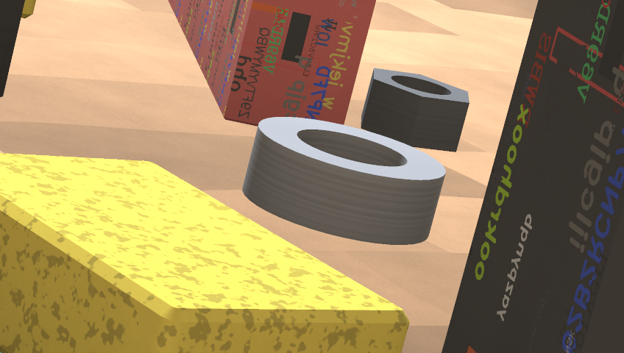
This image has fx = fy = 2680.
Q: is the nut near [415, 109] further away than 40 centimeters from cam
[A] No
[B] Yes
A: [B] Yes
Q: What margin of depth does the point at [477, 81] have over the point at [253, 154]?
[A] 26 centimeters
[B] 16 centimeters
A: [A] 26 centimeters
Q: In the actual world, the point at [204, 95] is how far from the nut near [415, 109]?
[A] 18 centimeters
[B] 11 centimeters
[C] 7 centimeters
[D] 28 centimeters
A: [C] 7 centimeters
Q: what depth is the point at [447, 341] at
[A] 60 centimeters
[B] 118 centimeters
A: [A] 60 centimeters
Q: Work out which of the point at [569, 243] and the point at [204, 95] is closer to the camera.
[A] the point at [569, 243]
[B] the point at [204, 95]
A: [A] the point at [569, 243]
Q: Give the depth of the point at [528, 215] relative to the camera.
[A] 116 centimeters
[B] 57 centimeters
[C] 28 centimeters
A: [B] 57 centimeters
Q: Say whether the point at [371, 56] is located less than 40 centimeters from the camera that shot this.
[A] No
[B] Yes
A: [A] No
